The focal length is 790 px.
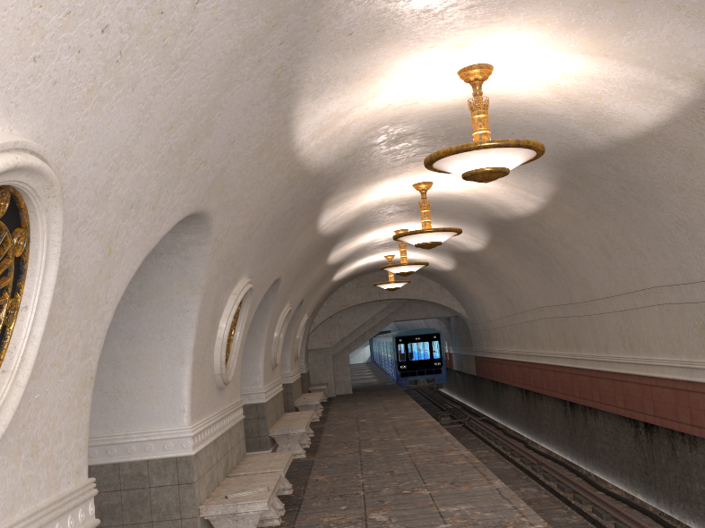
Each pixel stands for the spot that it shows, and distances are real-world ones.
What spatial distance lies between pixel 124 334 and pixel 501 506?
4134 mm

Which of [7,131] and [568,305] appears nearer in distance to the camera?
[7,131]

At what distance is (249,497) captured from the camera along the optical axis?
7258 mm

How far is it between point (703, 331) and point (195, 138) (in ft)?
22.3

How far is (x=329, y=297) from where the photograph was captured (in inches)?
1009

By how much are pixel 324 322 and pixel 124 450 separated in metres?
19.6

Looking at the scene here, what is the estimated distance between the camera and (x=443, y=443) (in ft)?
42.9

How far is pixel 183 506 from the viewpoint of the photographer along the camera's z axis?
6964mm

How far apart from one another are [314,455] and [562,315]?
5.31 meters

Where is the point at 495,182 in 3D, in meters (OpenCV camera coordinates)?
(2.00, -1.14, 11.04)

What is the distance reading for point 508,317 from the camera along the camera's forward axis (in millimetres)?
19545

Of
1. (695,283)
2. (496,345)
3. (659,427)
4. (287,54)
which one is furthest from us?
(496,345)

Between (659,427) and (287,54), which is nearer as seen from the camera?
(287,54)

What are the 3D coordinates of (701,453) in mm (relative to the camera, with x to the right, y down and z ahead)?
(4331, 2348, 9573)

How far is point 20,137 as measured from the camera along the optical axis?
2734mm

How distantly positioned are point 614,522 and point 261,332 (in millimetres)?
6091

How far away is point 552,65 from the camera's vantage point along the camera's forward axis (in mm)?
6560

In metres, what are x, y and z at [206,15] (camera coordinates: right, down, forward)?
(-0.64, -1.09, 3.58)

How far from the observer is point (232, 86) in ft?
14.7

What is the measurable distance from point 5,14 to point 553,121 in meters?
6.38

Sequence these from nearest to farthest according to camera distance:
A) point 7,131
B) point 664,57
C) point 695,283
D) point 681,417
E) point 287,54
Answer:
point 7,131, point 287,54, point 664,57, point 695,283, point 681,417

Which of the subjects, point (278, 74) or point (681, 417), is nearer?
point (278, 74)

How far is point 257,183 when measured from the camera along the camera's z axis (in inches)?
260
